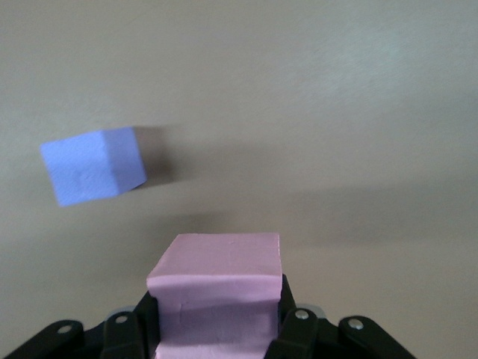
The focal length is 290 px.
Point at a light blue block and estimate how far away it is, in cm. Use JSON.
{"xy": [97, 164], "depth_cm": 23.8}
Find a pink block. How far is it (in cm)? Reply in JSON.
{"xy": [214, 283], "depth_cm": 12.7}
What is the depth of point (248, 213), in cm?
30.4
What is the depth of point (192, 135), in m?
0.290
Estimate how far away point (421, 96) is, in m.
0.265
